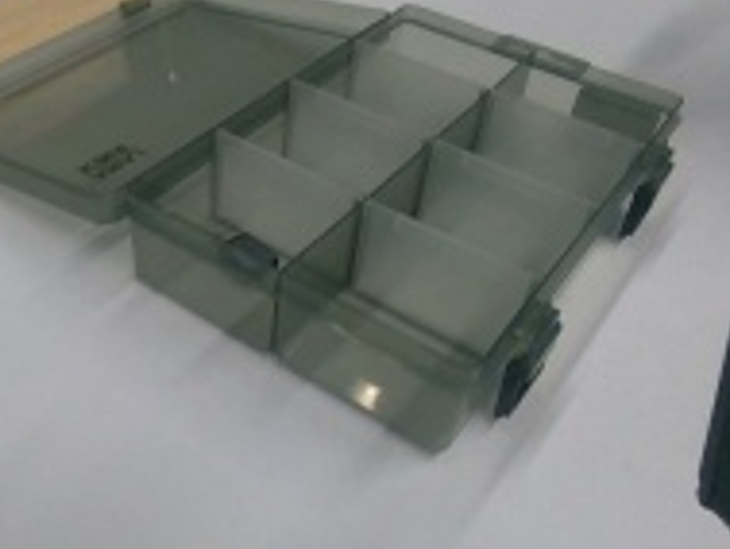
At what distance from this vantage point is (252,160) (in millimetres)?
302

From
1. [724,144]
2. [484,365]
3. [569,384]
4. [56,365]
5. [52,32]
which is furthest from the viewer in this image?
[52,32]

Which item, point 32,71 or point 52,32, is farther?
point 52,32

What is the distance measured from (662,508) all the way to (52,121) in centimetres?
27.5

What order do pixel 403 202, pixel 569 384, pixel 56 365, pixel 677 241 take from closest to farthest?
pixel 56 365, pixel 569 384, pixel 403 202, pixel 677 241

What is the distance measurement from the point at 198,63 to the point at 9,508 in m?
0.250

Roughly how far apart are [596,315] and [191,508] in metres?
0.169

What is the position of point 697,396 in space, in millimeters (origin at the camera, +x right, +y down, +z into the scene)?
(110, 41, 304)

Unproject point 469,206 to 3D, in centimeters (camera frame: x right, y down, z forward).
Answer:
(3.7, -2.5, 32.5)

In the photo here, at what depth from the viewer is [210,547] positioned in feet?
0.752

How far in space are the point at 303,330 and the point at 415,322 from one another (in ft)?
0.177

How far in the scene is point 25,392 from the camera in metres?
0.255

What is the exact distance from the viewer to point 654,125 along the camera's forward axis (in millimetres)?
363

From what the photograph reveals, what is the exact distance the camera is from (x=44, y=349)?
269mm

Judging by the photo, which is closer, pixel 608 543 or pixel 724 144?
pixel 608 543

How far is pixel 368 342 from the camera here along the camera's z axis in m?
0.240

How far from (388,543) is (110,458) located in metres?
0.085

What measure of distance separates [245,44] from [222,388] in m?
0.224

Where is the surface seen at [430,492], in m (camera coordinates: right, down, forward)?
(0.019, 0.065, 0.256)

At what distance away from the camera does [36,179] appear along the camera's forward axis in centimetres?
29.7

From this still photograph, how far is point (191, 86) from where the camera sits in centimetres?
39.0

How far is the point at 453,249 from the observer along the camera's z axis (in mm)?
276

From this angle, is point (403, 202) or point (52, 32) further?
point (52, 32)
